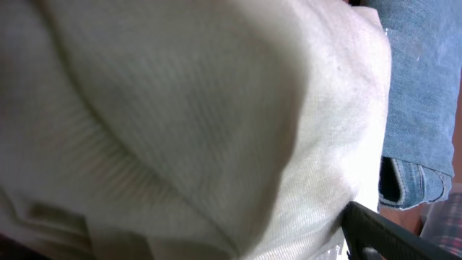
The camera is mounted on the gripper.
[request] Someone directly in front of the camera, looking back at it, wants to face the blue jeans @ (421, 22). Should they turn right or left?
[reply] left
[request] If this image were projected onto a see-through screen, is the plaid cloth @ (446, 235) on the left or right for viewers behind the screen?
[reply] left
